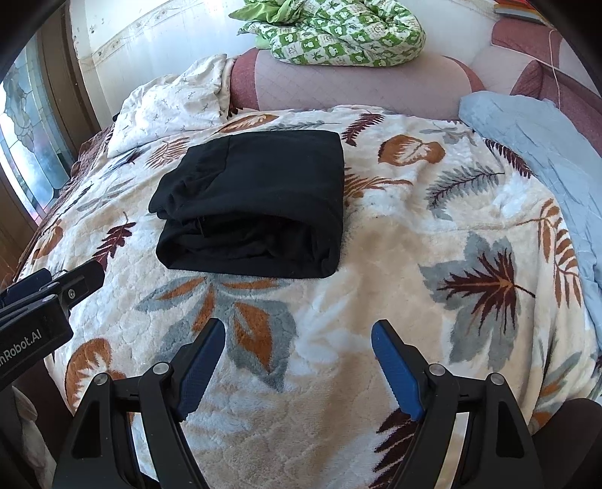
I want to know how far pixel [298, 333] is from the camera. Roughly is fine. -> 16 centimetres
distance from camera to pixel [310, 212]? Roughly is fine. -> 16 centimetres
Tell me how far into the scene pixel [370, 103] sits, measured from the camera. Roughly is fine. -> 50 centimetres
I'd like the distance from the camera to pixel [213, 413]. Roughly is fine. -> 13 centimetres
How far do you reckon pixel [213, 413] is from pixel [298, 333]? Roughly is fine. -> 8 centimetres
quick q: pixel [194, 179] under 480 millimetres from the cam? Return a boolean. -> true
